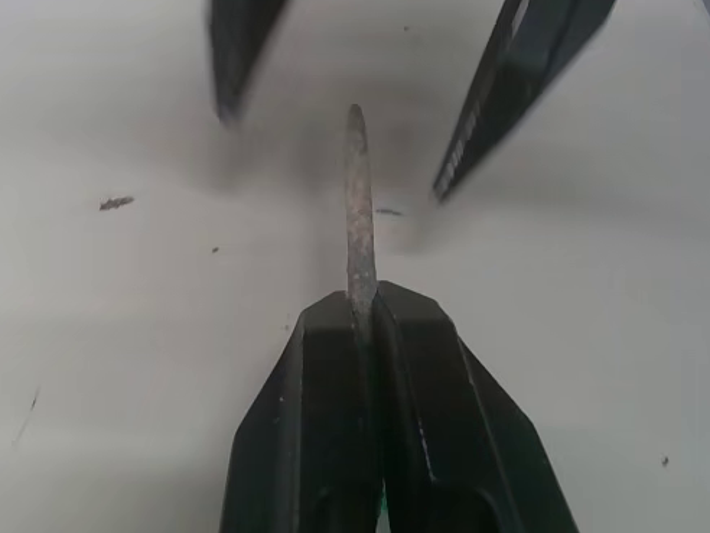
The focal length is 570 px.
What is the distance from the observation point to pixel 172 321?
10.5 cm

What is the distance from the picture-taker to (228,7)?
3.79 inches

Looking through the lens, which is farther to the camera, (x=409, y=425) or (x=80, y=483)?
(x=80, y=483)

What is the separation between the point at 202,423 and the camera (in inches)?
3.73

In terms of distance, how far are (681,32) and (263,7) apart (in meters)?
0.14

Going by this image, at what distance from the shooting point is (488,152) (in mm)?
102

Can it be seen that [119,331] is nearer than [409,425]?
No

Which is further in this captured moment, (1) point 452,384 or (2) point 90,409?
(2) point 90,409

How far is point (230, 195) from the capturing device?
0.396 feet

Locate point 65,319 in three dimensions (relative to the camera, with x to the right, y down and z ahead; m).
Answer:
(-0.054, 0.010, 0.102)

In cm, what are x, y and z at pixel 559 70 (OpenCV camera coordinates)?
(3.5, -3.3, 9.8)

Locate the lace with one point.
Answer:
(357,198)

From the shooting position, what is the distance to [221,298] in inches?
4.26

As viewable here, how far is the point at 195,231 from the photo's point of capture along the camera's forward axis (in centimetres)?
11.5

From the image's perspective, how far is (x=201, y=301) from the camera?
107 mm

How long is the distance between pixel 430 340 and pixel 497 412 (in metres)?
0.01

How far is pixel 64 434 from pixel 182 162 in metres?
0.06
